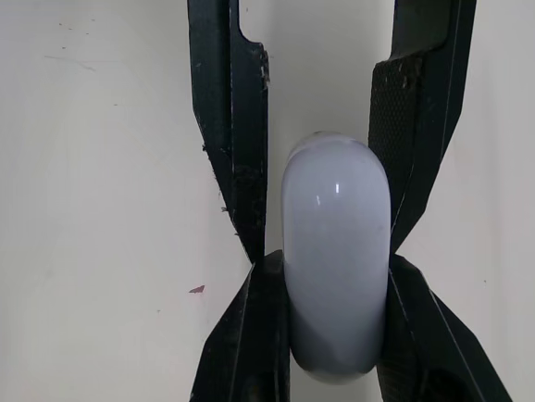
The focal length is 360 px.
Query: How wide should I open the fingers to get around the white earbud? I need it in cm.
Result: 2.0 centimetres
